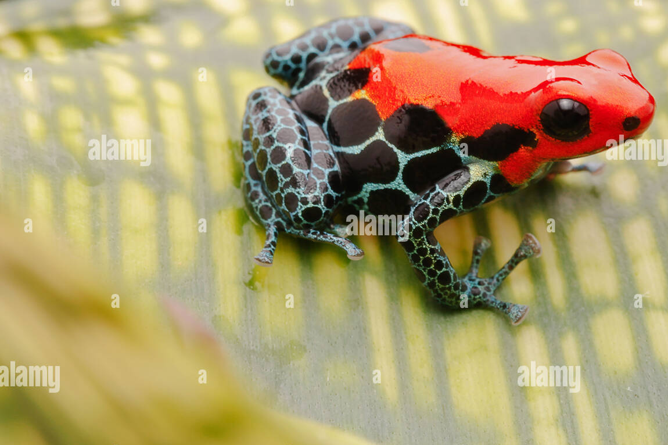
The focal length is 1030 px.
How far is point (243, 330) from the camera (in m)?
0.042
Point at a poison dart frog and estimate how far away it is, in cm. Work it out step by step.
Position in the image: (423, 137)
Edges: (244, 153), (649, 119)
Span in pixels = sqrt((649 - 244)^2 + (153 - 119)^2) = 406 px
Actual span ≈ 1.7 cm
Distance = focal length * actual span / span in pixels = 1030 * 1.7 / 406 = 4.3 cm
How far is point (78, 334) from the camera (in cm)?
2.5
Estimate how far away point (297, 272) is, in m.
0.045
